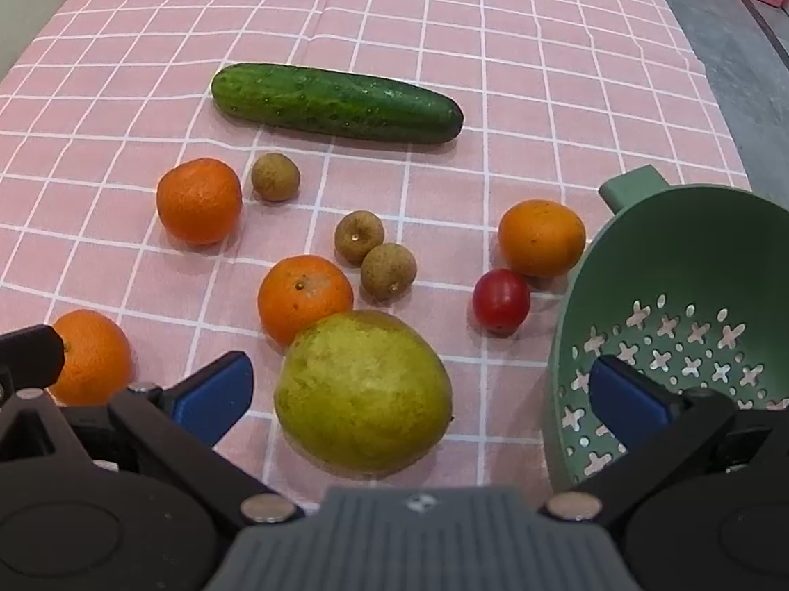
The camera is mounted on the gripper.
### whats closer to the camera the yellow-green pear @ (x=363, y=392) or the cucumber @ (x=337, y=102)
The yellow-green pear is nearer the lens.

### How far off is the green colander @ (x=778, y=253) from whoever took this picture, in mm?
Looks like 228mm.

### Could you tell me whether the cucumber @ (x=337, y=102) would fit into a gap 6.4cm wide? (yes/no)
Yes.

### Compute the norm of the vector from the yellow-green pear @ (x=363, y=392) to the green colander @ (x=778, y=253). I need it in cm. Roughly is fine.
Straight line: 22cm.

